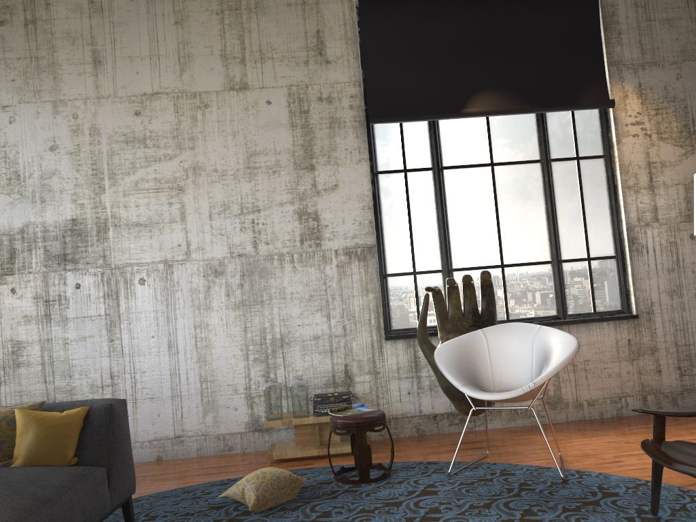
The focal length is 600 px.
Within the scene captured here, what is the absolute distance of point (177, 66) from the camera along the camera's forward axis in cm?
592

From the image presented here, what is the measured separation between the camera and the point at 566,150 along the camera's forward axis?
615 cm

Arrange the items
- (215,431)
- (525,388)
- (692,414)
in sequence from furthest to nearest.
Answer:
(215,431), (525,388), (692,414)

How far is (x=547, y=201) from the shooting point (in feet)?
20.0

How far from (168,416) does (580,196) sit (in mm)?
4611

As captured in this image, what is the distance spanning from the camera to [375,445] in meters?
5.51

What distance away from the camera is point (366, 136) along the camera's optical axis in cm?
596

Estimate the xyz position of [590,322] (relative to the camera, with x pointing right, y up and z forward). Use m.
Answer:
(2.37, -0.41, 5.89)

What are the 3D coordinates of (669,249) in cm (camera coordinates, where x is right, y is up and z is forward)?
(322, 31, 603)

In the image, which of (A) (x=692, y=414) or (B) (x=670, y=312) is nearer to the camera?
(A) (x=692, y=414)

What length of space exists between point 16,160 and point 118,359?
2154 mm

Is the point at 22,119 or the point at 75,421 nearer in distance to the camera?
the point at 75,421

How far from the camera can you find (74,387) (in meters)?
5.66

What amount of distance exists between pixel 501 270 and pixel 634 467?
241 centimetres

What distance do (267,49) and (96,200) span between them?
7.33 ft

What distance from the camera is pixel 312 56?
5.99m

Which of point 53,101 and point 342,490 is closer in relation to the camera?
point 342,490

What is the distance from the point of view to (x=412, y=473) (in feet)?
14.5

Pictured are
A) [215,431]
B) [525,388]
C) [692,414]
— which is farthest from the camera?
[215,431]

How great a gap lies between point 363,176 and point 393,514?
3384 mm

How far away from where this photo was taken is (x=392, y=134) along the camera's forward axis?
20.0ft

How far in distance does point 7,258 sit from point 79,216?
77 cm

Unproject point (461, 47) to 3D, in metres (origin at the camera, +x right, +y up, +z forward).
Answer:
(1.14, 2.34, 6.05)
